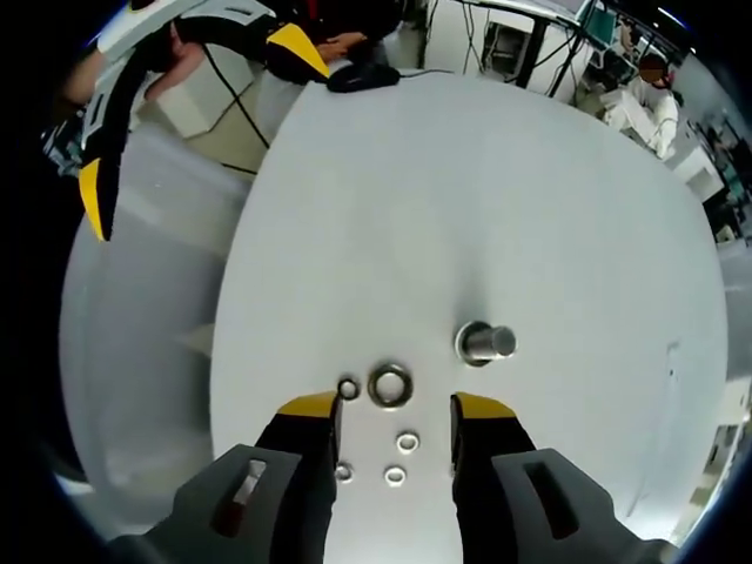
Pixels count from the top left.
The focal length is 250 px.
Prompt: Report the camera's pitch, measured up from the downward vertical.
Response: 17 degrees

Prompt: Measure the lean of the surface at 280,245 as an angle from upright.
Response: 90 degrees

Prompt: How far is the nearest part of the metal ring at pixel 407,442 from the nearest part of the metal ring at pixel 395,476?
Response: 11 mm

